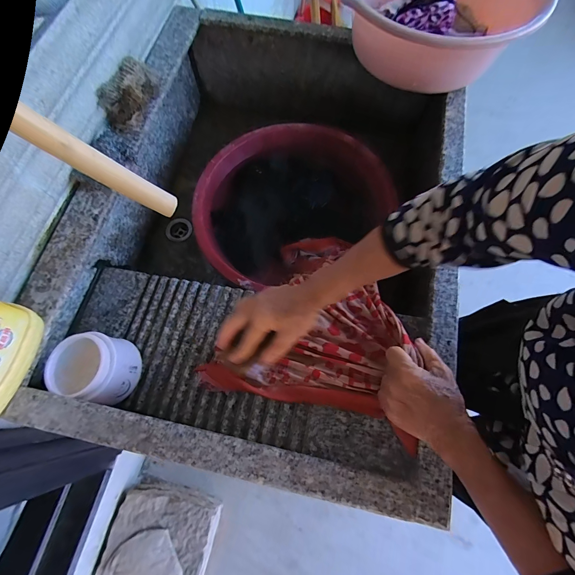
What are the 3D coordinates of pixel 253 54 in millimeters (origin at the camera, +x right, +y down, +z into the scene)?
(-72, -501, 670)

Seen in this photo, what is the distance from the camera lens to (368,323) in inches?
17.62

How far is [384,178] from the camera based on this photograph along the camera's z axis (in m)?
0.613

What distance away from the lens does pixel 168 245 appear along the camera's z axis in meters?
0.690

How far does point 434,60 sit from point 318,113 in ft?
1.161

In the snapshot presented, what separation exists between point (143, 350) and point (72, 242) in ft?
0.629

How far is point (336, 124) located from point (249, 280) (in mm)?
506

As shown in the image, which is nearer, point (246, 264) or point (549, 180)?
point (549, 180)

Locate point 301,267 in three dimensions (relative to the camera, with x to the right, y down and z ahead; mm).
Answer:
(27, -38, 586)

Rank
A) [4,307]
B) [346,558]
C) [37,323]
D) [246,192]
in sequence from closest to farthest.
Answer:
[4,307], [37,323], [246,192], [346,558]

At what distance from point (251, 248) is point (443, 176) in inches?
15.01

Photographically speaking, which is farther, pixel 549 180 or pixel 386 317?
pixel 386 317

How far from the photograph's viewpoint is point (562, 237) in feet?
0.676

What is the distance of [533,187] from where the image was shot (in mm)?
224

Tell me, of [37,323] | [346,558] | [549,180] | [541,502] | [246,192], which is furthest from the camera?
[346,558]

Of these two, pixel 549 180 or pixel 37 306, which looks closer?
pixel 549 180

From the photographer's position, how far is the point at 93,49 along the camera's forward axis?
1.500 ft

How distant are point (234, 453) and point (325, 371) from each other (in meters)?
0.152

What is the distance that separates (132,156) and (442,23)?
1.781 feet

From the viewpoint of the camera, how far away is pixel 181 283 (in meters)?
0.527

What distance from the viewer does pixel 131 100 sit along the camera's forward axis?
51.1 cm

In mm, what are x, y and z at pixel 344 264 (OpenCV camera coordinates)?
(65, -26, 355)

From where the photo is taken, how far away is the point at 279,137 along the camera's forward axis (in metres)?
0.618
